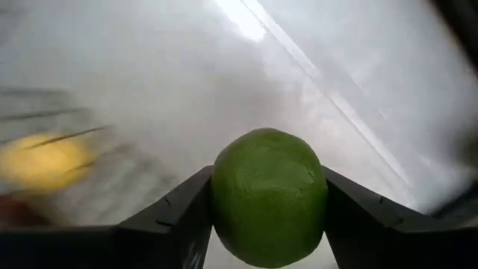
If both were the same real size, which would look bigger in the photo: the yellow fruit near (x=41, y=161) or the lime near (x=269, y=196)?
the lime

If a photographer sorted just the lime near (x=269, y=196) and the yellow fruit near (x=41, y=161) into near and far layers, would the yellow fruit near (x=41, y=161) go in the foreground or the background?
the background

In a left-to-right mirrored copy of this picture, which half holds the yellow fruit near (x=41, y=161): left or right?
right

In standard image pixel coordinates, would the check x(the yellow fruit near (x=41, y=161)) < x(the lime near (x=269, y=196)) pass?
yes

